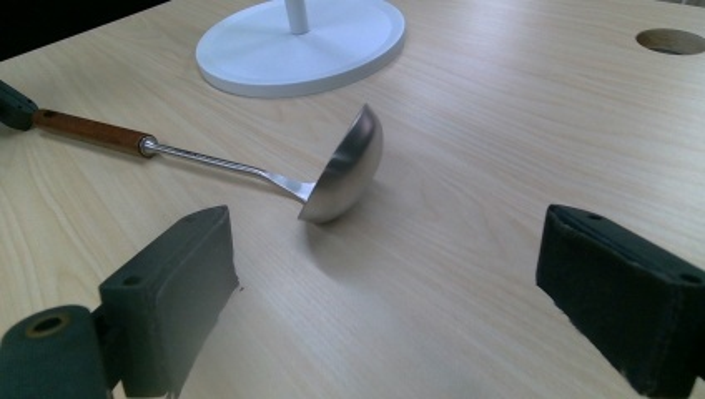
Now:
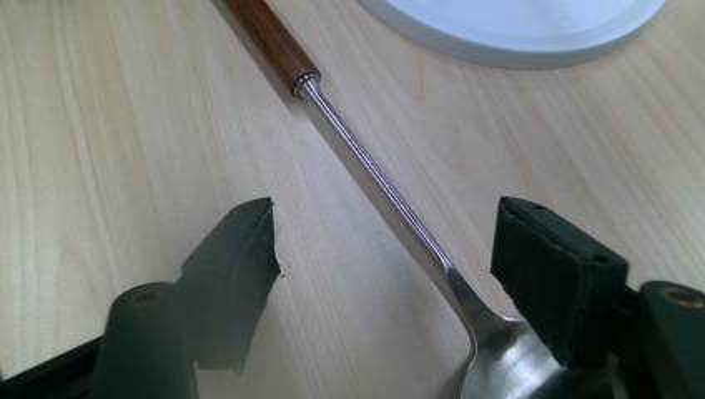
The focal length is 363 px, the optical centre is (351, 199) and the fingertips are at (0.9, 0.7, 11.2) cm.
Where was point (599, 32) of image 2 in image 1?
[372, 54]
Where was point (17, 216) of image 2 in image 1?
[20, 269]
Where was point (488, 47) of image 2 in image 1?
[310, 82]
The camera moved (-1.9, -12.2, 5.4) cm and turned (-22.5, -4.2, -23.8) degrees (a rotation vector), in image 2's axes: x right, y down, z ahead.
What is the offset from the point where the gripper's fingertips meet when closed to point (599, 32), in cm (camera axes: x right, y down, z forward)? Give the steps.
Match in image 1: (372, 54)
Lens distortion: small
Corrected for the turn = (372, 54) rotated by (22.5, 4.2, 23.8) degrees = (518, -117)
Shift in y = -117 - 32 = -149 px
Pixels from centre = -117 - 199 = -316 px
Depth = (focal length × move down - pixels from centre × move ahead) / shift = (363 × (-12.2) - (-316) × 5.4) / (-149) = (-4428.6 - (-1706.4)) / (-149) = -2722.2 / (-149) = 18.3 cm
Right of the camera = (x - centre x) × depth / focal length = (599 - 351) × 18.3 / 363 = 12.5 cm
Down from the camera = (y - centre y) × depth / focal length = (32 - 199) × 18.3 / 363 = -8.4 cm
Offset = (right, down, depth) - fingertips = (12.5, -8.4, 18.3) - (0.9, 0.7, 11.2) = (11.6, -9.1, 7.1) cm
Between the fingers? no
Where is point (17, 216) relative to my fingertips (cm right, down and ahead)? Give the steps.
Match in image 1: (20, 269)
Lens distortion: small
Corrected for the turn = (20, 269) rotated by (22.5, 4.2, 23.8) degrees = (73, -9)
Shift in y = -9 - 216 = -225 px
Pixels from centre = -9 - 199 = -208 px
Depth = (focal length × move down - pixels from centre × move ahead) / shift = (363 × (-12.2) - (-208) × 5.4) / (-225) = (-4428.6 - (-1123.2)) / (-225) = -3305.4 / (-225) = 14.7 cm
Right of the camera ≈ -13.7 cm
Down from the camera ≈ 0.7 cm
Offset = (right, down, depth) - fingertips = (-13.7, 0.7, 14.7) - (0.9, 0.7, 11.2) = (-14.6, 0.0, 3.5) cm
Between the fingers? no
